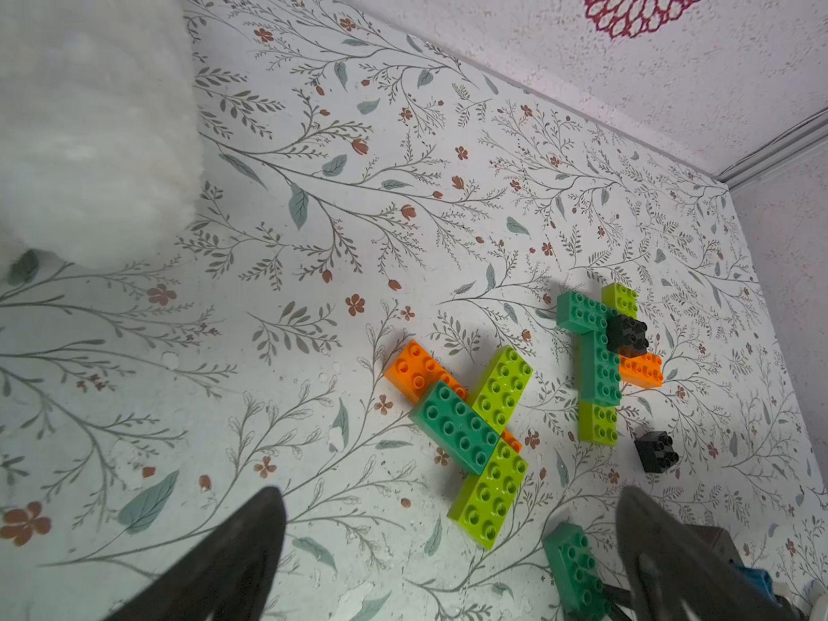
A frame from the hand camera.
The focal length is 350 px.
> Is the gripper going to be short of the orange brick at pixel (415,371) even after moving 8 cm in the direction it points? (Y/N)
Y
> what's the forward distance to the lime green brick at pixel (487,494) from the fingertips along the gripper's pointing direction
Roughly is fine. Reply in plain English.
Moving straight along its axis, the tool tip reaches the level of the lime green brick at pixel (487,494) after 11 cm.
> Is the gripper lined up with the orange brick at pixel (415,371) to within 4 cm? (Y/N)
N
